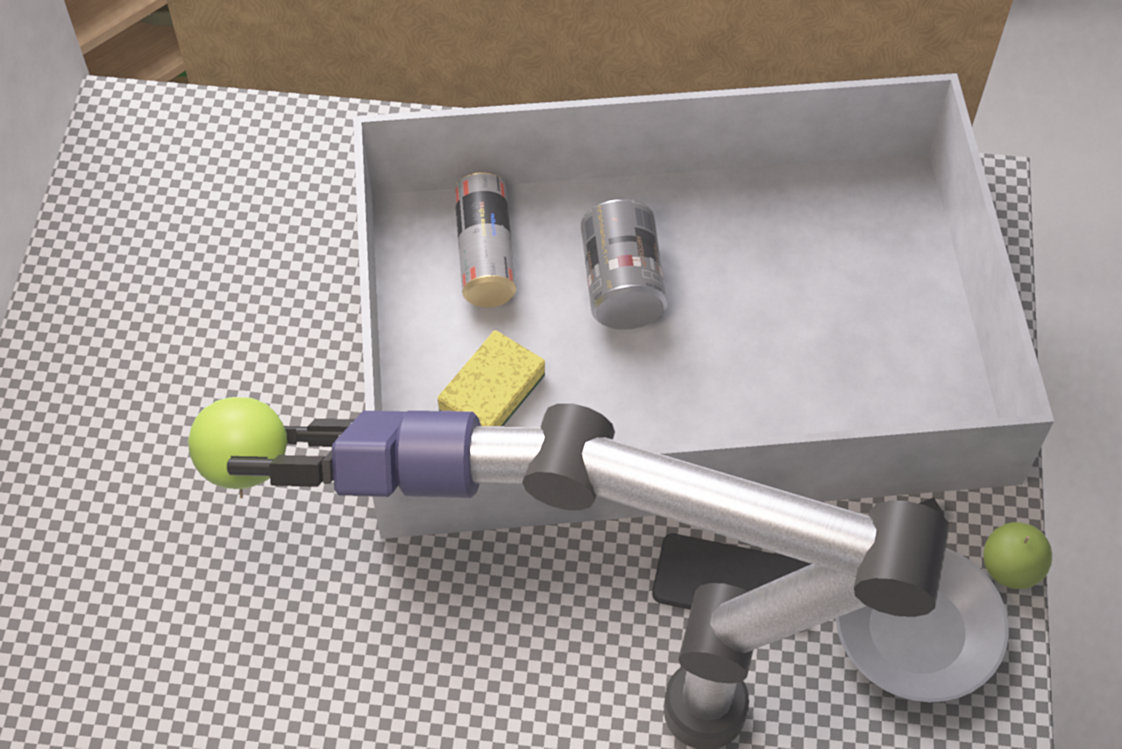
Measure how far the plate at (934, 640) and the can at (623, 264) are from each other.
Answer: About 0.45 m apart.
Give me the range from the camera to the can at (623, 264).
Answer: The can at (623, 264) sits about 1.65 m away.
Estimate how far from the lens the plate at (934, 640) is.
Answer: 1.53 m, roughly.
